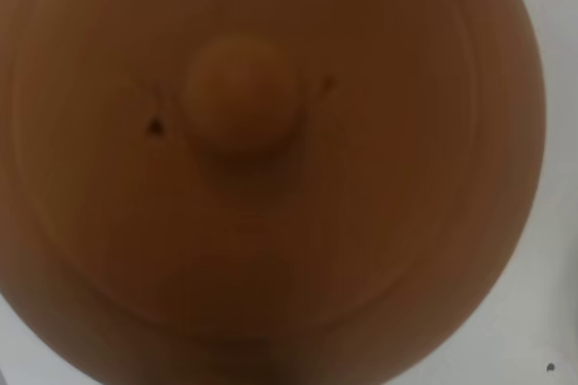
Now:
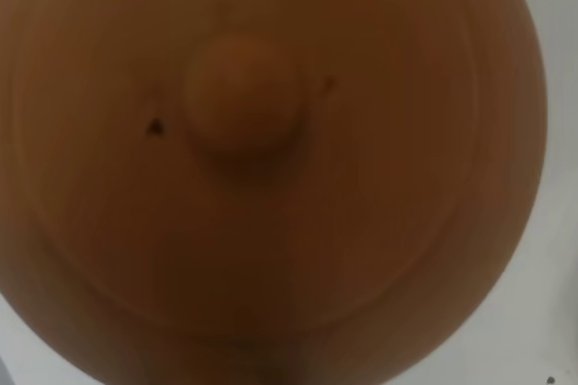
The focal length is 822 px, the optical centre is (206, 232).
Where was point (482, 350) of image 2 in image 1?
[482, 340]
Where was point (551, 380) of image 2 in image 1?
[551, 366]
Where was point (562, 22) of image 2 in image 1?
[557, 9]
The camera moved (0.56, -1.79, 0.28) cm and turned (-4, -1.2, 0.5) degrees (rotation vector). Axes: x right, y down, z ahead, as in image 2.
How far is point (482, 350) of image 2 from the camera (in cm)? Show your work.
In image 1: (482, 340)
Lens distortion: small
Corrected for the turn = (482, 340) rotated by (4, 1.2, -0.5) degrees = (500, 280)
Disparity in y = 280 - 350 = -70 px
Pixels from centre = 280 - 232 = 48 px
Depth = (focal length * move down - pixels from centre * move ahead) / disparity = (822 * (-1.79) - 48 * 0.28) / (-70) = (-1471.38 - 13.44) / (-70) = -1484.82 / (-70) = 21.2 cm
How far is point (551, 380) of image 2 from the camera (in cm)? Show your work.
In image 1: (551, 366)
Lens distortion: small
Corrected for the turn = (551, 366) rotated by (4, 1.2, -0.5) degrees = (569, 306)
Disparity in y = 306 - 380 = -74 px
Pixels from centre = 306 - 232 = 74 px
Depth = (focal length * move down - pixels from centre * move ahead) / disparity = (822 * (-1.79) - 74 * 0.28) / (-74) = (-1471.38 - 20.72) / (-74) = -1492.1 / (-74) = 20.2 cm
